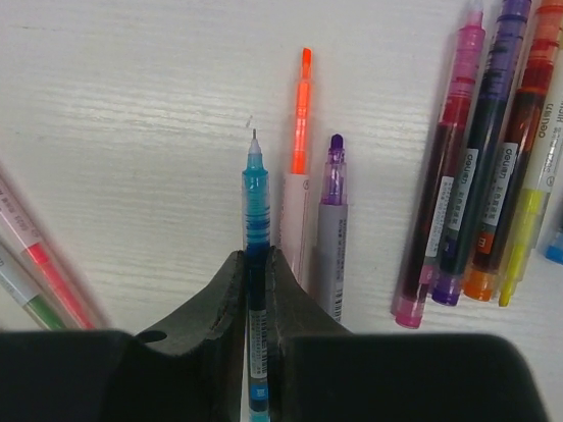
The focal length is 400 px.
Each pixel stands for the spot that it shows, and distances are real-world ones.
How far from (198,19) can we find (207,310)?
11.2 cm

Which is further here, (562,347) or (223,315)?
(562,347)

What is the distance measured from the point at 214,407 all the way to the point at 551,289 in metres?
0.142

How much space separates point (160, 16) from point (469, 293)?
0.157 metres

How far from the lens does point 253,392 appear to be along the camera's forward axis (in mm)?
153

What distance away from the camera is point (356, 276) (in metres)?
0.159

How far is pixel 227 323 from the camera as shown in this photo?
0.283 ft

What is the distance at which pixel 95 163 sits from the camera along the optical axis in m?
0.160

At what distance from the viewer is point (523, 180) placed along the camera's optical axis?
0.473 ft

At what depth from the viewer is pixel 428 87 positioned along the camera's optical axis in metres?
0.148

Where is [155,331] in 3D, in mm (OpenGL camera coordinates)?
(-25, -24, -78)

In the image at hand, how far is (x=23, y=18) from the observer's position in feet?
0.505

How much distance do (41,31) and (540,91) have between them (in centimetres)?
18.7

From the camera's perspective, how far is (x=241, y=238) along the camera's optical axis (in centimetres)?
16.0

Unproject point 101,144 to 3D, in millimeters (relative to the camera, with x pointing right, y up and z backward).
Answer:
(-72, 27, -159)

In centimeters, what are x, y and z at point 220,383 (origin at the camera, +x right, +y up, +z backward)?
(-1.2, -3.4, -7.8)

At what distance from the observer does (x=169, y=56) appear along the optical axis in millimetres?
152

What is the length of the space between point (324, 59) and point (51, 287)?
0.144 m

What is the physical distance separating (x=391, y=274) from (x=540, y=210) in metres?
0.057
